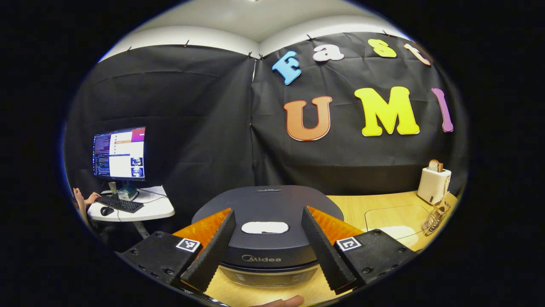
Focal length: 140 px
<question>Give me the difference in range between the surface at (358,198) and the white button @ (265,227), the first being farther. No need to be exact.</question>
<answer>Relative to the white button @ (265,227), the surface at (358,198) is further back by 40 centimeters.</answer>
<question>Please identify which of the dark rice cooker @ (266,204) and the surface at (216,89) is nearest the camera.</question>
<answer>Of the two, the dark rice cooker @ (266,204) and the surface at (216,89), the one nearest the camera is the dark rice cooker @ (266,204).</answer>
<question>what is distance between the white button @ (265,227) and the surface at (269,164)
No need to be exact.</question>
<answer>The estimated distance from the surface at (269,164) to the white button @ (265,227) is 73 centimeters.</answer>
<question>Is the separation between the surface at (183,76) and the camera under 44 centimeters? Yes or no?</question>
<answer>No.</answer>
